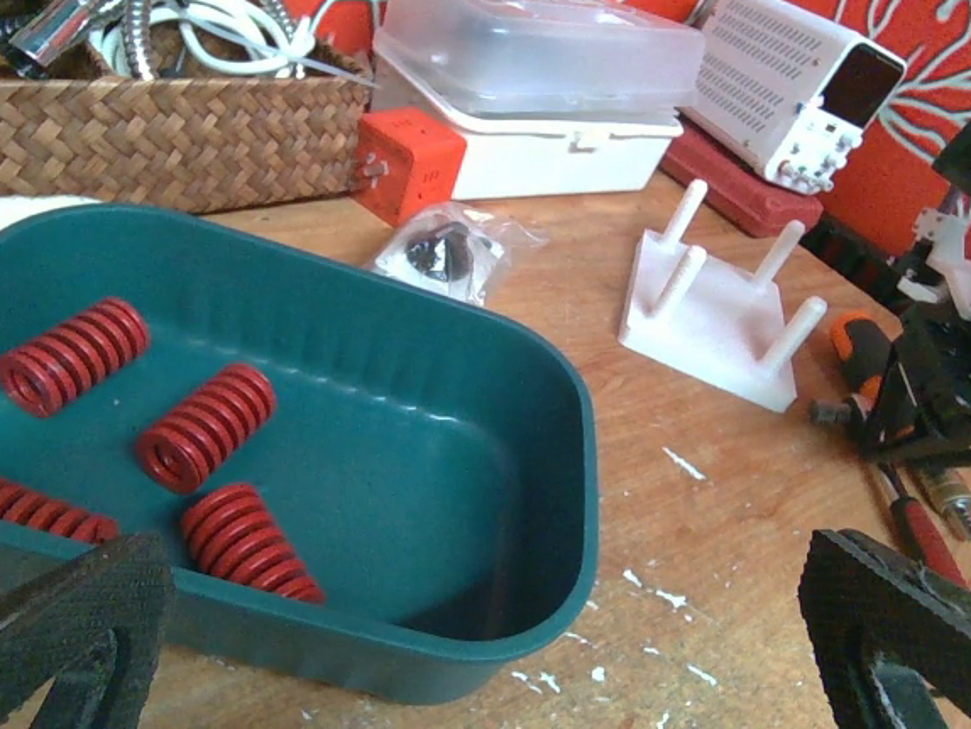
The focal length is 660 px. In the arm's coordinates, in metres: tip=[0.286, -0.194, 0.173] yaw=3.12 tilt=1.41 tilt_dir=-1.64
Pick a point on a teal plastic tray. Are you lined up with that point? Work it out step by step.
Teal plastic tray: pixel (422, 462)
Going straight down, the gripper lands: below the image
Offset right in the image ≈ 0.013 m
Offset up in the image ≈ 0.156 m
Image right, in the arm's axes = (cos(yaw), sin(yaw)) = (cos(3.12), sin(3.12)) = (-1.000, 0.022)
Image up, in the arm's axes = (-sin(yaw), cos(yaw)) = (-0.022, -1.000)
Move = offset right × image right + offset up × image up = 0.013 × (-1.000, 0.022) + 0.156 × (-0.022, -1.000) = (-0.016, -0.156) m
Goal = tip + move = (0.286, -0.194) + (-0.016, -0.156) = (0.270, -0.350) m
Length of the move = √((-0.016)² + (-0.156)²) = 0.157 m
Lined up (within 0.02 m)? 0.157 ≥ 0.02, so no
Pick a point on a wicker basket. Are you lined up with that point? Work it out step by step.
Wicker basket: pixel (185, 144)
Going straight down, the gripper lands: below the image
Offset right in the image ≈ -0.147 m
Offset up in the image ≈ 0.293 m
Image right, in the arm's axes = (cos(yaw), sin(yaw)) = (cos(3.12), sin(3.12)) = (-1.000, 0.022)
Image up, in the arm's axes = (-sin(yaw), cos(yaw)) = (-0.022, -1.000)
Move = offset right × image right + offset up × image up = -0.147 × (-1.000, 0.022) + 0.293 × (-0.022, -1.000) = (0.141, -0.296) m
Goal = tip + move = (0.286, -0.194) + (0.141, -0.296) = (0.427, -0.490) m
Length of the move = √(0.141² + (-0.296)²) = 0.328 m
Lined up (within 0.02 m)? 0.328 ≥ 0.02, so no
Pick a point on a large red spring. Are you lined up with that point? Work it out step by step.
Large red spring: pixel (60, 364)
Going straight down, the gripper lands: below the image
Offset right in the image ≈ -0.140 m
Offset up in the image ≈ 0.144 m
Image right, in the arm's axes = (cos(yaw), sin(yaw)) = (cos(3.12), sin(3.12)) = (-1.000, 0.022)
Image up, in the arm's axes = (-sin(yaw), cos(yaw)) = (-0.022, -1.000)
Move = offset right × image right + offset up × image up = -0.140 × (-1.000, 0.022) + 0.144 × (-0.022, -1.000) = (0.137, -0.147) m
Goal = tip + move = (0.286, -0.194) + (0.137, -0.147) = (0.423, -0.341) m
Length of the move = √(0.137² + (-0.147)²) = 0.201 m
Lined up (within 0.02 m)? 0.201 ≥ 0.02, so no
